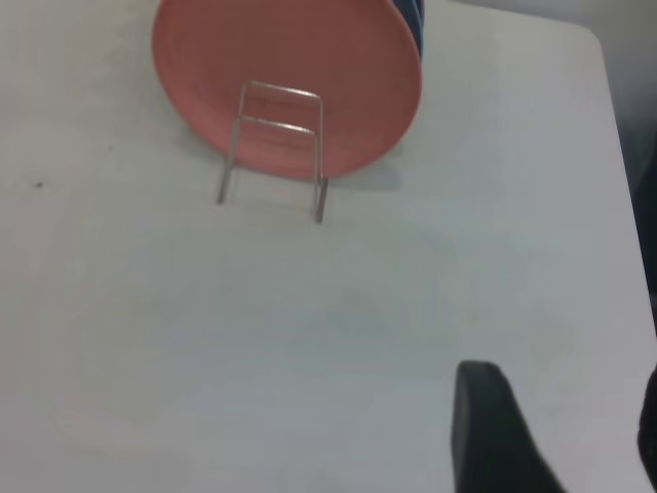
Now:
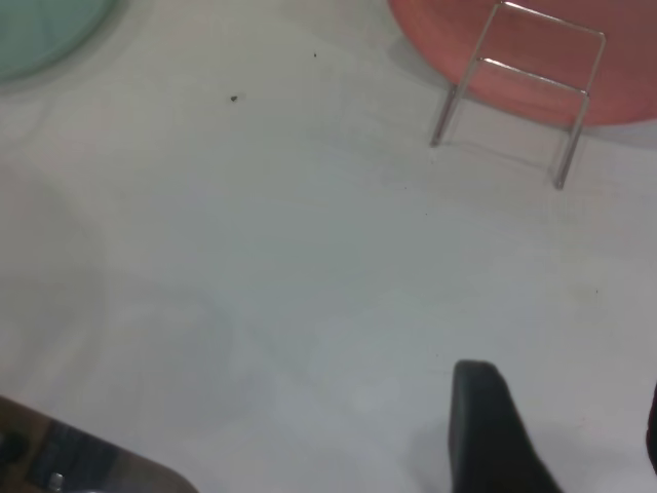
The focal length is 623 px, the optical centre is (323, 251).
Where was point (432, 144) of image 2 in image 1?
[218, 202]
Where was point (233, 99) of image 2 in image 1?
[38, 185]
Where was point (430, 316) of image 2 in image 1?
[236, 331]
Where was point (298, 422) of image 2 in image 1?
[128, 442]
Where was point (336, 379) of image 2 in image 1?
[160, 398]
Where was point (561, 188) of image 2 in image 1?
[320, 222]
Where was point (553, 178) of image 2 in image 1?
[314, 215]
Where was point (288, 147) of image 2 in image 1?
[94, 217]
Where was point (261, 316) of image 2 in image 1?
[82, 358]
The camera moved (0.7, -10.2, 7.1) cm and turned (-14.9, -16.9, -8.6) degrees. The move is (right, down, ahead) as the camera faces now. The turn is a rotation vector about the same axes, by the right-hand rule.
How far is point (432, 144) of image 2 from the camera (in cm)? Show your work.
Match in image 1: (218, 202)
Lens distortion: small
Corrected for the turn = (218, 202) rotated by (14.9, 16.9, 8.6) degrees = (425, 30)
Disparity in y = 30 - 144 = -114 px
Pixels from centre = 30 - 251 = -221 px
Depth = (focal length * move down - pixels from centre * move ahead) / disparity = (623 * (-10.2) - (-221) * 7.1) / (-114) = (-6354.6 - (-1569.1)) / (-114) = -4785.5 / (-114) = 42.0 cm
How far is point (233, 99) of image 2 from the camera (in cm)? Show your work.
Match in image 1: (38, 185)
Lens distortion: small
Corrected for the turn = (38, 185) rotated by (14.9, 16.9, 8.6) degrees = (252, -4)
Disparity in y = -4 - 99 = -103 px
Pixels from centre = -4 - 251 = -255 px
Depth = (focal length * move down - pixels from centre * move ahead) / disparity = (623 * (-10.2) - (-255) * 7.1) / (-103) = (-6354.6 - (-1810.5)) / (-103) = -4544.1 / (-103) = 44.1 cm
